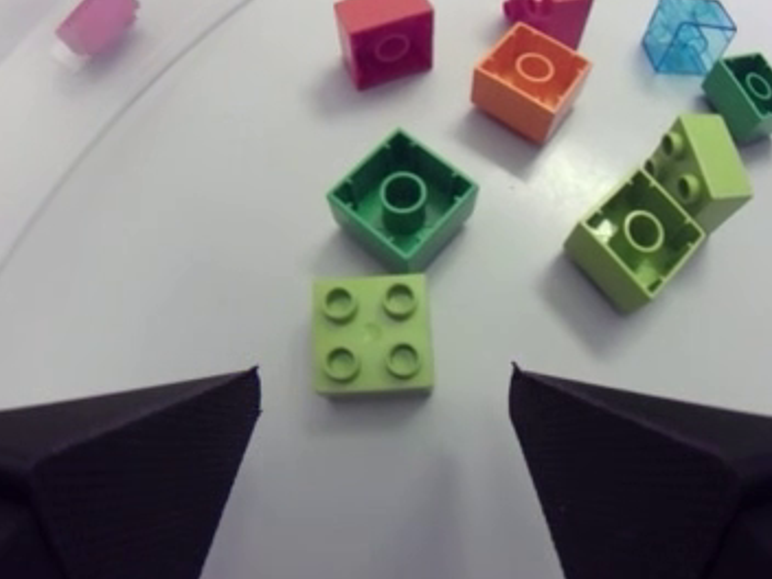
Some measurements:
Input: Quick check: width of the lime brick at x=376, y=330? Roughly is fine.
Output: 0.03 m
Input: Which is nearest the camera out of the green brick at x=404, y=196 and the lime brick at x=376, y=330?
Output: the lime brick
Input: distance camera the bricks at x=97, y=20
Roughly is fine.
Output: 0.19 m
